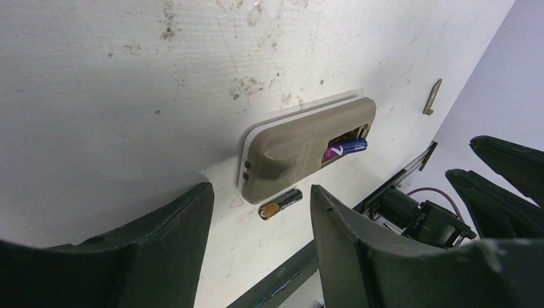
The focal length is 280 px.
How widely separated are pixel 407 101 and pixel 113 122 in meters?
0.338

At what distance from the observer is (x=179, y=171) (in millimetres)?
130

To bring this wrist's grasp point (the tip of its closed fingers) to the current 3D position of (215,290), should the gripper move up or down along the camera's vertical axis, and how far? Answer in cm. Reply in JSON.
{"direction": "down", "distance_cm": 9.4}

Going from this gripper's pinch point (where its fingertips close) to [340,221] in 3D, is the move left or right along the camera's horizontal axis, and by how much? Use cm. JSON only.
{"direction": "right", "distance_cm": 2.8}

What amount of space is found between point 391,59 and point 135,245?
0.245m

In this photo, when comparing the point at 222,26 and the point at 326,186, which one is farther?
the point at 326,186

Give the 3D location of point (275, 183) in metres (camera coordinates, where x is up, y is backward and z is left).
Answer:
(-0.016, -0.164, -0.003)

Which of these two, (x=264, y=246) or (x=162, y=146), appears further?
(x=264, y=246)

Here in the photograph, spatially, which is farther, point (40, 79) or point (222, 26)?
point (222, 26)

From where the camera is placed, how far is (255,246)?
240 mm

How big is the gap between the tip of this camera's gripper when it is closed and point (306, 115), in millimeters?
54

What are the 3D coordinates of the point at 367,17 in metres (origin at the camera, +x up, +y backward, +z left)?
(0.091, -0.178, -0.063)

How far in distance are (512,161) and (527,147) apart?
0.036 ft

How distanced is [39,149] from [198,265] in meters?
0.073

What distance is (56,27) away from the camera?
0.237 ft

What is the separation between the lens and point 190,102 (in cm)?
11.5

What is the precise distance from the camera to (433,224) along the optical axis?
46.0 cm

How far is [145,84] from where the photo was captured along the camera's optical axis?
0.319 ft

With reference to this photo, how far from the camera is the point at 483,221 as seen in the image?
181 mm

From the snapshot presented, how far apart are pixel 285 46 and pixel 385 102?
19.0 centimetres

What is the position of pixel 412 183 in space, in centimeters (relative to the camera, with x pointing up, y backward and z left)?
(-7.7, -81.1, -41.8)

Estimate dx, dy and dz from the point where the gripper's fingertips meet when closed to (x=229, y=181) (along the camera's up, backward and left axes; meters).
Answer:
(0.003, -0.015, 0.019)

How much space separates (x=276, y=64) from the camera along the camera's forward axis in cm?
13.9

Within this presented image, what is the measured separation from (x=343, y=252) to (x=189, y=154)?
8.3 centimetres

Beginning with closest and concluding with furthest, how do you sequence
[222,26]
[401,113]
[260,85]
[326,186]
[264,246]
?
[222,26]
[260,85]
[264,246]
[326,186]
[401,113]

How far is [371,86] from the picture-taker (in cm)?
24.0

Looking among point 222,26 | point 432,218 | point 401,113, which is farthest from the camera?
point 432,218
